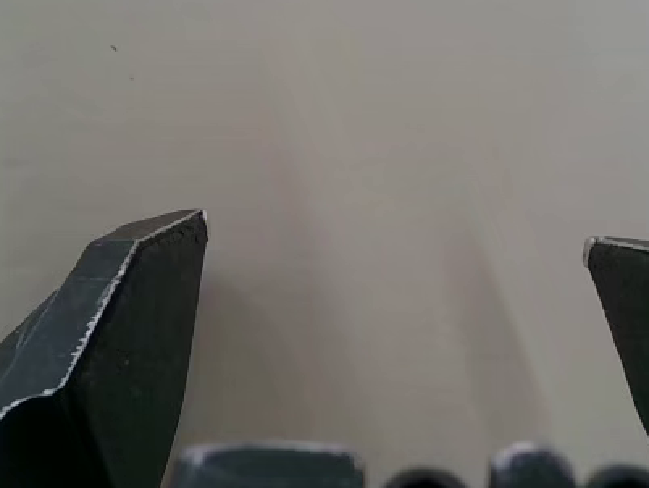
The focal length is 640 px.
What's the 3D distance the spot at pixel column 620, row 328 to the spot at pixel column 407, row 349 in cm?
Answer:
4.3 cm.
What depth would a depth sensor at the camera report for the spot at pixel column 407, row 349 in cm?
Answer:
12.5 cm.
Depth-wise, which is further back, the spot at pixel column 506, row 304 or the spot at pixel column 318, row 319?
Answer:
The spot at pixel column 506, row 304.
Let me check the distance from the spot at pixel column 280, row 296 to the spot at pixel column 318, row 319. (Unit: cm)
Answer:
0.8 cm.
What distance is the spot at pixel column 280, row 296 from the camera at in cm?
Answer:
11.6 cm.
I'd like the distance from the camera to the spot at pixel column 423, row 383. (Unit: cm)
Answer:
12.3 cm.
